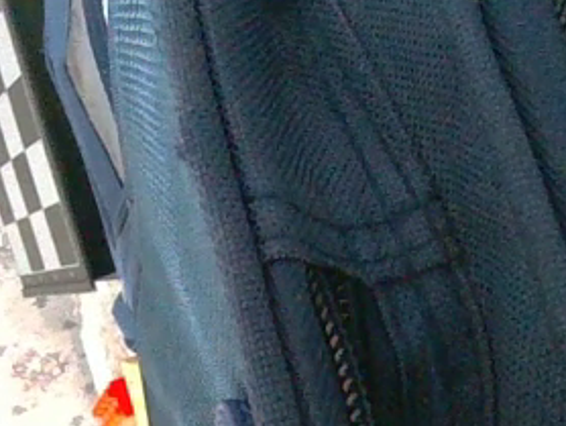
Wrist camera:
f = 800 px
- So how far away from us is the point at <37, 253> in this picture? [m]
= 0.580
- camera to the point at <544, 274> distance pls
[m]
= 0.080
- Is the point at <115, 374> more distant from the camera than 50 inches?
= no
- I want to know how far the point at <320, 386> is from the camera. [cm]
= 7.6
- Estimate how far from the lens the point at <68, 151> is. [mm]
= 499
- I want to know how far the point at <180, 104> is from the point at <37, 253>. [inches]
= 20.7
